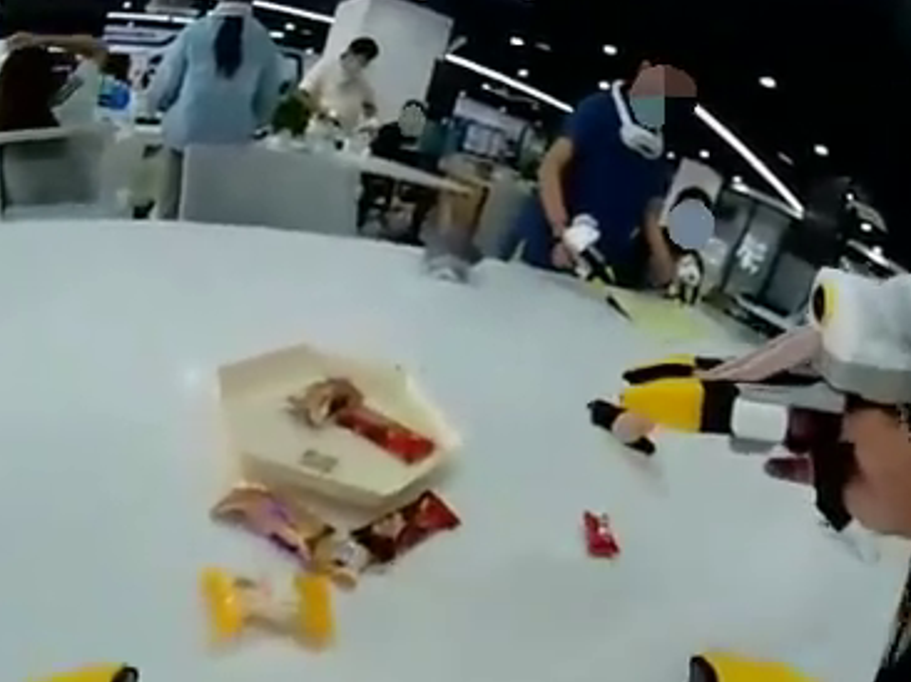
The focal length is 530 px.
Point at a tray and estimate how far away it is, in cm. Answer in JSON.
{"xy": [344, 484], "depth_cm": 35.8}
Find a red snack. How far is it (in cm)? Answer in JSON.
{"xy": [409, 526], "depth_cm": 37.0}
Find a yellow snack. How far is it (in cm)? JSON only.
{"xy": [237, 601], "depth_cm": 26.5}
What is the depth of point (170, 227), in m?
0.873
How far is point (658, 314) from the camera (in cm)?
142.4
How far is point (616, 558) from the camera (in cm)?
41.9
